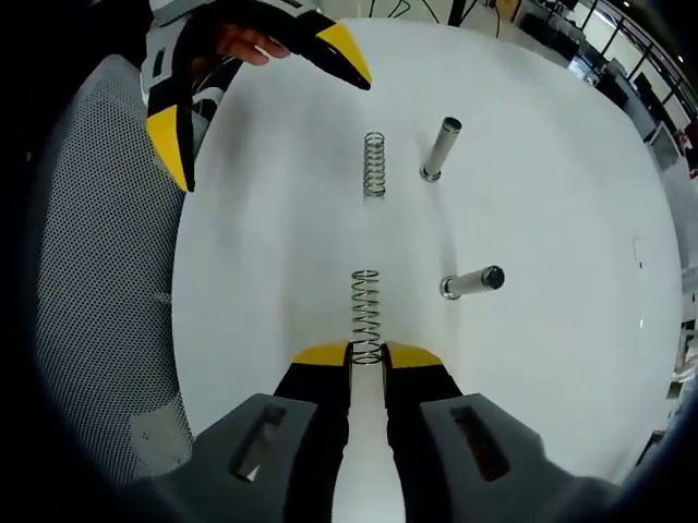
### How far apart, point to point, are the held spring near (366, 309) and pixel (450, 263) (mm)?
68

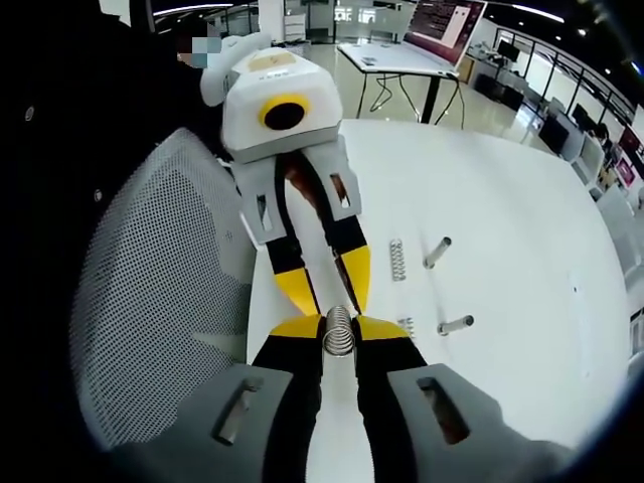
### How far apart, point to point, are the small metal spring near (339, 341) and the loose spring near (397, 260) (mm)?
197

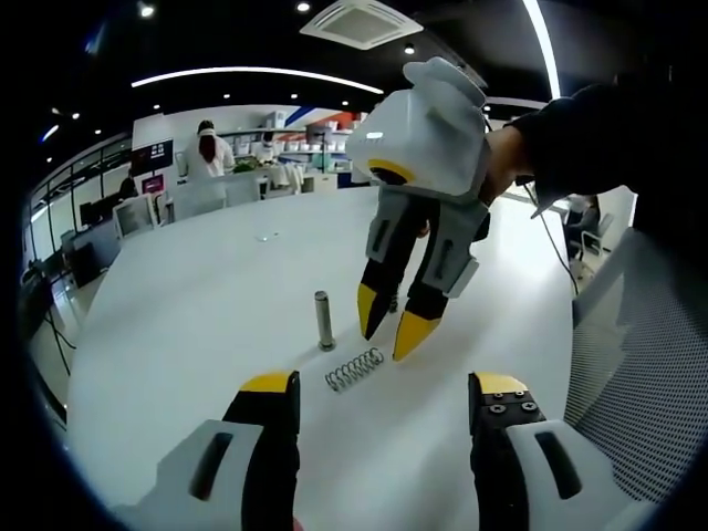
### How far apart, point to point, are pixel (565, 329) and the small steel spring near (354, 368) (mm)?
287

